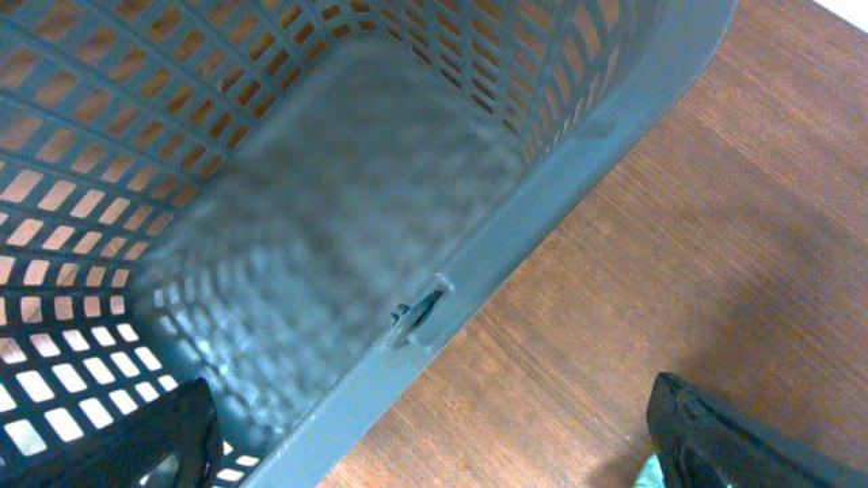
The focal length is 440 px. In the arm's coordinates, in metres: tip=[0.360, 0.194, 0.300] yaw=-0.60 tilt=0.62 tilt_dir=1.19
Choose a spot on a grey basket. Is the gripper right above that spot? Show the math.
Grey basket: pixel (149, 82)
Spot straight below the gripper: (486, 334)
Error right in the picture ≈ -0.217 m
Error up in the picture ≈ 0.169 m
Picture right, in the arm's axes = (cos(yaw), sin(yaw)) = (cos(-0.60), sin(-0.60)) = (0.825, -0.565)
Picture up, in the arm's axes = (-sin(yaw), cos(yaw)) = (0.565, 0.825)
Move = error right * picture right + error up * picture up = -0.217 * (0.825, -0.565) + 0.169 * (0.565, 0.825) = (-0.084, 0.262) m
Goal = tip + move = (0.360, 0.194) + (-0.084, 0.262) = (0.276, 0.456) m
Distance to move = sqrt((-0.084)^2 + 0.262^2) = 0.275 m
Lined up (within 0.02 m)? 0.275 >= 0.02, so no
